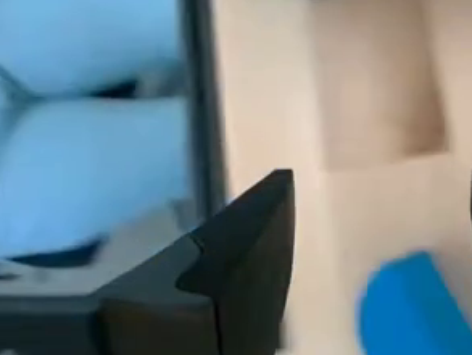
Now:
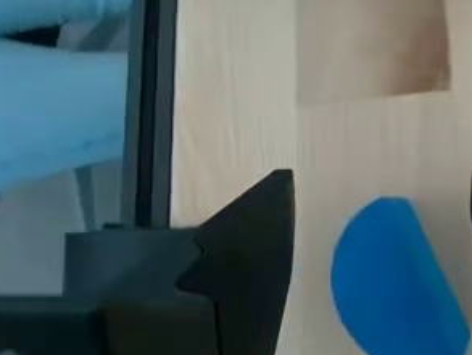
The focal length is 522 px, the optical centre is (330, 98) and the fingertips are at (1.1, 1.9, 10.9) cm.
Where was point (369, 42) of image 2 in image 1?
[380, 114]
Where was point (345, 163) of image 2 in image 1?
[369, 220]
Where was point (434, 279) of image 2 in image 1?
[448, 321]
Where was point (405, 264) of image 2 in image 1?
[421, 309]
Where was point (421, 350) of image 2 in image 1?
out of view
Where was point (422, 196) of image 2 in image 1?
[438, 244]
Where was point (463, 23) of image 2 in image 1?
[458, 89]
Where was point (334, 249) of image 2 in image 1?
[361, 300]
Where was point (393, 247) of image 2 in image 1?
[415, 294]
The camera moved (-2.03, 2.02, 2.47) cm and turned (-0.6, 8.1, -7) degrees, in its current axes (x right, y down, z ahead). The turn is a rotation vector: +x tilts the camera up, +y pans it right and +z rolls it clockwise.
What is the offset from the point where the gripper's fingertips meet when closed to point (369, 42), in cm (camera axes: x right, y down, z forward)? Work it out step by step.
Match in image 1: (380, 114)
Lens distortion: small
With the camera's turn undone = (380, 114) rotated by (0.6, -8.1, 7) degrees = (304, 110)
Parallax in y = 110 - 42 = 68 px
Pixels from centre = 110 - 98 = 12 px
Depth = (focal length * move down - pixels from centre * move ahead) / parallax = (522 * 2.02 - 12 * 2.47) / 68 = (1054.44 - 29.64) / 68 = 1024.8 / 68 = 15.1 cm
Right of the camera = (x - centre x) * depth / focal length = (369 - 330) * 15.1 / 522 = 1.1 cm
Down from the camera = (y - centre y) * depth / focal length = (42 - 98) * 15.1 / 522 = -1.6 cm
Offset = (right, down, depth) - fingertips = (1.1, -1.6, 15.1) - (1.1, 1.9, 10.9) = (0.0, -3.5, 4.2) cm
Between the fingers? no
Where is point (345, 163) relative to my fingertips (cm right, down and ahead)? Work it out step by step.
Match in image 1: (369, 220)
Lens distortion: small
With the camera's turn undone = (369, 220) rotated by (0.6, -8.1, 7) degrees = (280, 214)
Parallax in x = 280 - 345 = -65 px
Pixels from centre = 280 - 330 = -50 px
Depth = (focal length * move right - pixels from centre * move ahead) / parallax = (522 * (-2.03) - (-50) * 2.47) / (-65) = (-1059.66 - (-123.5)) / (-65) = -936.16 / (-65) = 14.4 cm
Right of the camera = (x - centre x) * depth / focal length = (345 - 330) * 14.4 / 522 = 0.4 cm
Down from the camera = (y - centre y) * depth / focal length = (163 - 98) * 14.4 / 522 = 1.8 cm
Offset = (right, down, depth) - fingertips = (0.4, 1.8, 14.4) - (1.1, 1.9, 10.9) = (-0.7, -0.1, 3.5) cm
Between the fingers? no
